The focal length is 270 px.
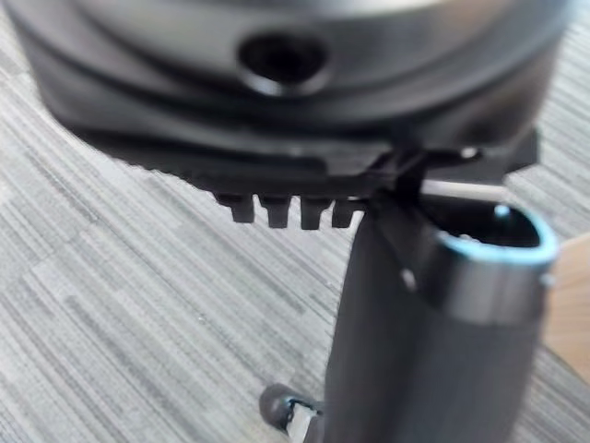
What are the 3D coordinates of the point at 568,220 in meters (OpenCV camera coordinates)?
(0.605, -0.042, 0.633)

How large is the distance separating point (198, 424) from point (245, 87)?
533 mm

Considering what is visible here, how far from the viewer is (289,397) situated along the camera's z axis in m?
0.428

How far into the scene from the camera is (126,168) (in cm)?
54.9

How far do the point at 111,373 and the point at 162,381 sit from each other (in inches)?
3.36

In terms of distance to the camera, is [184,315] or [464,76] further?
[184,315]

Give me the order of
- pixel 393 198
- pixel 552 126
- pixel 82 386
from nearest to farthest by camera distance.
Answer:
pixel 393 198, pixel 82 386, pixel 552 126

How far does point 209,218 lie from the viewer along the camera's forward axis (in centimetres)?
53.4

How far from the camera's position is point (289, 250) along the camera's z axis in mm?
530

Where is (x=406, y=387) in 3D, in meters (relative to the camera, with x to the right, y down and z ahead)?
(0.017, 0.026, 0.049)

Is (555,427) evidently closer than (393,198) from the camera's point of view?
No

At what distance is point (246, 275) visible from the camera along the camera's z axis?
0.504 metres

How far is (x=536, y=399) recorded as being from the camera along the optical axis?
0.502 meters

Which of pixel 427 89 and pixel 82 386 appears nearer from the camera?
pixel 427 89

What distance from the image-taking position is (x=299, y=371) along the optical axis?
464 mm

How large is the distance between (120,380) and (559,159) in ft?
3.481

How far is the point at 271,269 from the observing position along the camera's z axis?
513 millimetres

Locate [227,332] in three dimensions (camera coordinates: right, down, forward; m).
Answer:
(-0.137, 0.163, 0.471)

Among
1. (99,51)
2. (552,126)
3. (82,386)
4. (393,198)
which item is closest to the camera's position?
(99,51)

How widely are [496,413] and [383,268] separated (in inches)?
1.20

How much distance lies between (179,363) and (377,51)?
0.524 meters

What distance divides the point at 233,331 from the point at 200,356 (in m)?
0.064

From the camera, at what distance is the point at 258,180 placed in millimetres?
62
